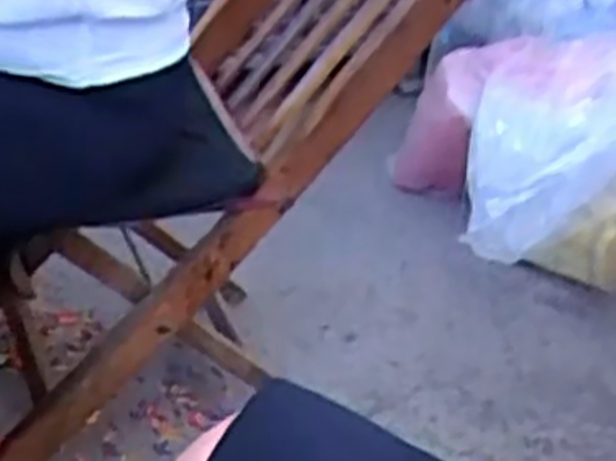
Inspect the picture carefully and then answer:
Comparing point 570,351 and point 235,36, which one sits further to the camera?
point 570,351

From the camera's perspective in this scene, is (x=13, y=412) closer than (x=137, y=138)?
No

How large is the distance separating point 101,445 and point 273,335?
29.6cm

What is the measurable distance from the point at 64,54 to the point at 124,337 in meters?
0.324

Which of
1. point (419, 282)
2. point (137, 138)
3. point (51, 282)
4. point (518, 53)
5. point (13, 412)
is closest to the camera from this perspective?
point (137, 138)

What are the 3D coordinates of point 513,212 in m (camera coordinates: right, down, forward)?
(0.278, -0.024, 1.491)

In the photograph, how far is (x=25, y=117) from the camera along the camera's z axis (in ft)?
3.015

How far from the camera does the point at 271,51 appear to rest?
4.074 feet

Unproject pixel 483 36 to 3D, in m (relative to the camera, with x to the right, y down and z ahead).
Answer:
(0.298, -0.329, 1.884)

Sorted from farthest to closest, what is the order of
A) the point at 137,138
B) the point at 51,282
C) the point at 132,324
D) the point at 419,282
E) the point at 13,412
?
the point at 419,282 → the point at 51,282 → the point at 13,412 → the point at 132,324 → the point at 137,138

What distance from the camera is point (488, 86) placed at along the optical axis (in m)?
1.639

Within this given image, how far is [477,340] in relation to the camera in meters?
1.476

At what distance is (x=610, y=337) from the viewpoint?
1.527 m

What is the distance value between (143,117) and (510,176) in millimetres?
665

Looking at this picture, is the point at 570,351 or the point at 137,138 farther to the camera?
the point at 570,351

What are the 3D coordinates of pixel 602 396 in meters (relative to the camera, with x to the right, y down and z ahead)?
(0.383, 0.217, 1.423)

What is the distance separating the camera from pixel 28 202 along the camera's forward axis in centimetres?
94.7

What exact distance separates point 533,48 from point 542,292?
1.296 ft

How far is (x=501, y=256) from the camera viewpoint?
60.79 inches

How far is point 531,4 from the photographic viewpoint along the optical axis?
6.265ft

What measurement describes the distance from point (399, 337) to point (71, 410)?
20.09 inches

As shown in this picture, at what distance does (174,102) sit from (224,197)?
0.103 meters

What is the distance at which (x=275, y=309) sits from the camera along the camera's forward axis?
4.802ft
